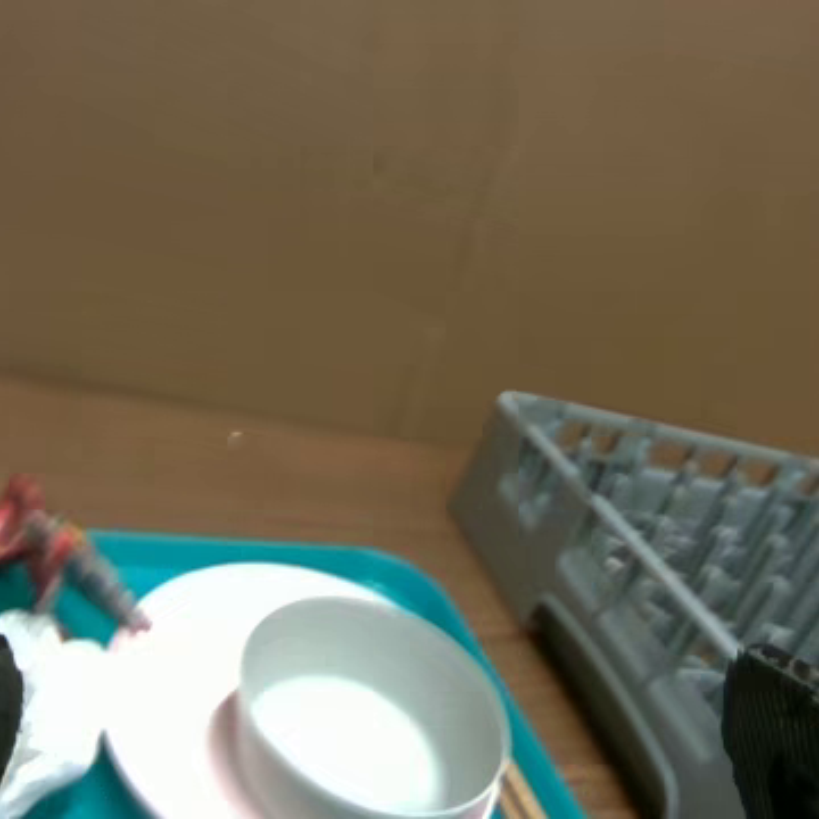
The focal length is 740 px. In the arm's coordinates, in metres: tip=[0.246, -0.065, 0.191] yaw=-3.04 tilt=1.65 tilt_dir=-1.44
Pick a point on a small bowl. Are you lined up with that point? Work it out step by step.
Small bowl: pixel (369, 708)
Where the gripper would land if it went straight down: below the image
Error right in the image ≈ 0.065 m
Error up in the image ≈ 0.214 m
Image right, in the arm's axes = (cos(yaw), sin(yaw)) = (cos(-3.04), sin(-3.04)) = (-0.995, -0.101)
Image up, in the arm's axes = (-sin(yaw), cos(yaw)) = (0.101, -0.995)
Move = error right × image right + error up × image up = 0.065 × (-0.995, -0.101) + 0.214 × (0.101, -0.995) = (-0.043, -0.219) m
Target = tip + move = (0.246, -0.065) + (-0.043, -0.219) = (0.203, -0.284) m
Length of the move = √((-0.043)² + (-0.219)²) = 0.223 m
Lined up (within 0.02 m)? 0.223 ≥ 0.02, so no
